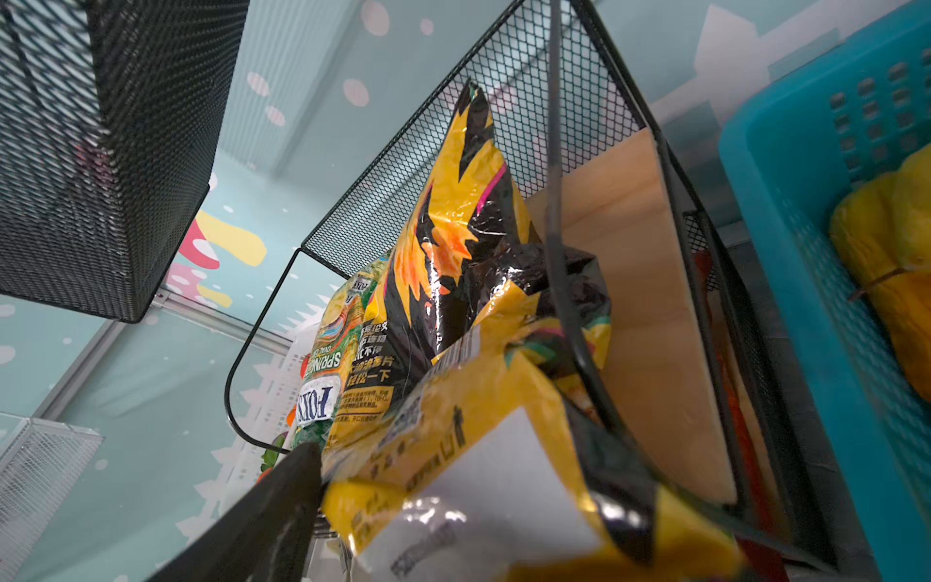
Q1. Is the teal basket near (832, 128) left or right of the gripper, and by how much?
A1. right 8.7 inches

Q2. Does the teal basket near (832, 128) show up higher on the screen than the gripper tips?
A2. yes

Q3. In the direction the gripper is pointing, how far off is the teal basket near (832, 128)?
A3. 5.6 inches

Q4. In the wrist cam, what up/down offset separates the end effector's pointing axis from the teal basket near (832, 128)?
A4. up 3.0 inches

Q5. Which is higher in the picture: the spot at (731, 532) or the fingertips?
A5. the fingertips

